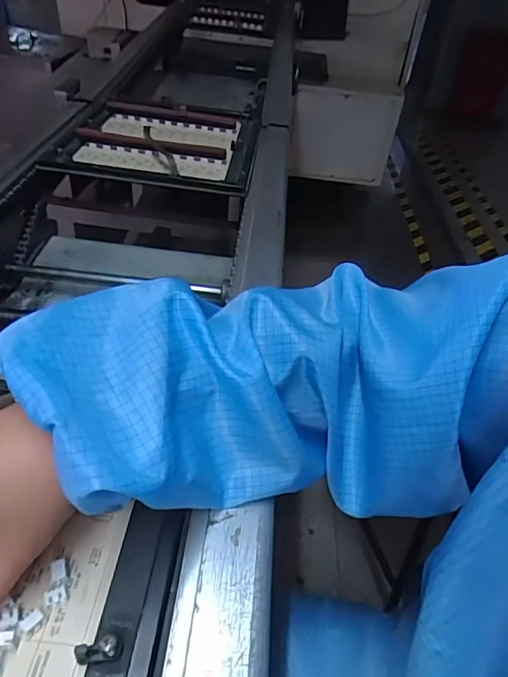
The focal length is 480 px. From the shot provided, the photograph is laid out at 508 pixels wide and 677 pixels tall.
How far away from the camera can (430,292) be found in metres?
0.32

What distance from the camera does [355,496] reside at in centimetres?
32.7

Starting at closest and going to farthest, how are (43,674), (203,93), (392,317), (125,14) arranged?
1. (43,674)
2. (392,317)
3. (203,93)
4. (125,14)

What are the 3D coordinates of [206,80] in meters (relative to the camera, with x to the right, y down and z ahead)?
(-0.116, -0.632, 1.168)

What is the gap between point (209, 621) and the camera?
235 mm

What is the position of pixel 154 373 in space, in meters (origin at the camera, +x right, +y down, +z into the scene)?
(-0.048, 0.017, 0.231)

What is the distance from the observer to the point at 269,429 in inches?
10.34

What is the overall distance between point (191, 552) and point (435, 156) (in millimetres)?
2496

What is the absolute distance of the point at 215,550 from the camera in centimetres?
26.1

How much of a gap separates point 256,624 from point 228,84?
117.8 centimetres

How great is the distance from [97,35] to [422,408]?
1.25 meters

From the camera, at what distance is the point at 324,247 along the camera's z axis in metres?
2.00

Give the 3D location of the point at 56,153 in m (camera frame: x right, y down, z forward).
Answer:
(-0.259, -0.242, 0.623)

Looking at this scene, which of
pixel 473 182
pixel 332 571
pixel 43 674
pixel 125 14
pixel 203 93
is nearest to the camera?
pixel 43 674

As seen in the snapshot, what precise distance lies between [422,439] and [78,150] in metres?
0.58

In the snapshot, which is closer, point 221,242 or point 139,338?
point 139,338

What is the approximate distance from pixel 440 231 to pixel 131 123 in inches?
62.06

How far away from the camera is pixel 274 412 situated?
0.26 m

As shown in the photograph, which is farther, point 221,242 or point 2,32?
point 2,32

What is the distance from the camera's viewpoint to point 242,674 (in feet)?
0.72

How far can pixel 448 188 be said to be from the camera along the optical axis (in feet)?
7.27

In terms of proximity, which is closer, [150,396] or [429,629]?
[150,396]

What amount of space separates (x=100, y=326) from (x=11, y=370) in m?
0.06
